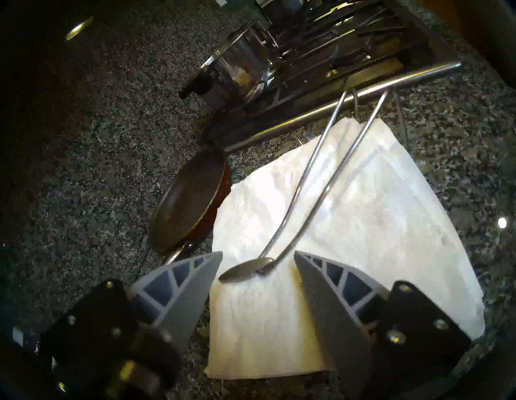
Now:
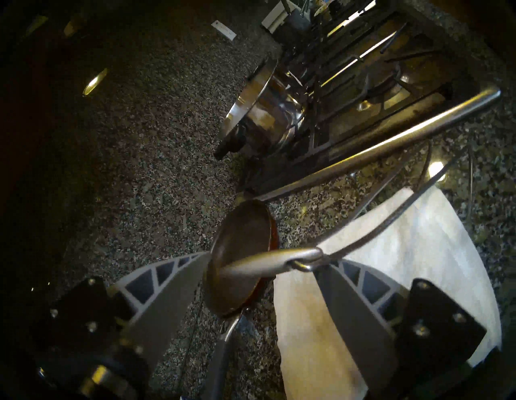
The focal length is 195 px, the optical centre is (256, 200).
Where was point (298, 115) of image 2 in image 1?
[269, 73]
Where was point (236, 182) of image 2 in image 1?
[199, 137]
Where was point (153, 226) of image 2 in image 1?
[105, 164]
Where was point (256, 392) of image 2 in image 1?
hidden
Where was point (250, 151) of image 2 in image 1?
[217, 101]
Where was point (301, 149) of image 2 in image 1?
[266, 104]
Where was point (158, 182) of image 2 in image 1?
[118, 121]
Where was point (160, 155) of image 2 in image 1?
[125, 95]
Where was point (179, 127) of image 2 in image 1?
[150, 73]
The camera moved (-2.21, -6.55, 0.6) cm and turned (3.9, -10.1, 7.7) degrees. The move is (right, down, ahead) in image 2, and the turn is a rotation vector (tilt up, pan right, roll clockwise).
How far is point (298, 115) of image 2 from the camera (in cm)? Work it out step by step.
Same point in image 1: (269, 73)
Lens distortion: too large to triangulate
Estimated depth ≈ 36.0 cm
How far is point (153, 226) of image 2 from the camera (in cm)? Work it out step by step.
Same point in image 1: (105, 164)
Lens distortion: too large to triangulate
Estimated depth ≈ 41.3 cm
